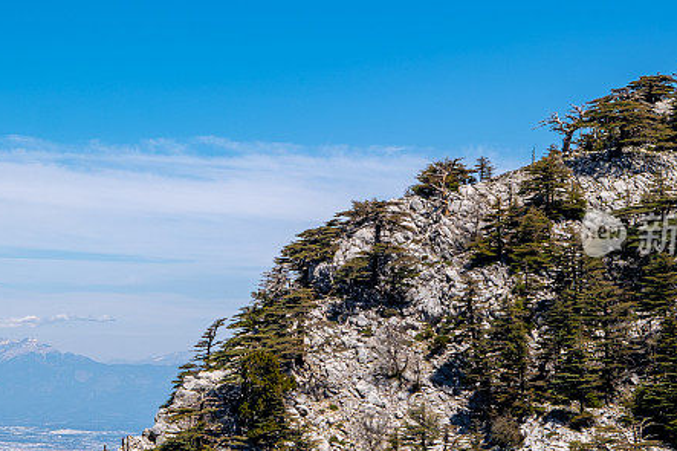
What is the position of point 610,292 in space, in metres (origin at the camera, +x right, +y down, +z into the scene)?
(25.07, 6.28, 64.34)

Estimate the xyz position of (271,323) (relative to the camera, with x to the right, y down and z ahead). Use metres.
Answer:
(-6.78, 9.89, 68.47)

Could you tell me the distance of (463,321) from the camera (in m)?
68.1

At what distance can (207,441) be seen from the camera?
5865 centimetres

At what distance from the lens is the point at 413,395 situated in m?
64.4

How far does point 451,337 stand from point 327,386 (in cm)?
1312

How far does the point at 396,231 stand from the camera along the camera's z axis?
76.5 meters

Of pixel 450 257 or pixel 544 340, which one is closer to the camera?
pixel 544 340

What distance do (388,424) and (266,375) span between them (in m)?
12.1

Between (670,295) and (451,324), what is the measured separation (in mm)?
20136

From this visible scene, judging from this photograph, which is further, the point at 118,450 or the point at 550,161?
the point at 550,161

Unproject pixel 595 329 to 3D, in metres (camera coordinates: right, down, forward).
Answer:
(23.15, 9.46, 62.88)

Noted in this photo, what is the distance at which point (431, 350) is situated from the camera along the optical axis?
6732 centimetres

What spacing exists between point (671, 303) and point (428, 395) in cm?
2370

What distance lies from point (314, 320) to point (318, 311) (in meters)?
1.56

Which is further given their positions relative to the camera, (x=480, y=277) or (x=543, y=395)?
(x=480, y=277)

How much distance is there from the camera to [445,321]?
69300 millimetres

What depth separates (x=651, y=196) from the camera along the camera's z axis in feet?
259

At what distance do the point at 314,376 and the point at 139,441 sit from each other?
57.3 ft

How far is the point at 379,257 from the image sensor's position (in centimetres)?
7410

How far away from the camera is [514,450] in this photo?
56876 mm
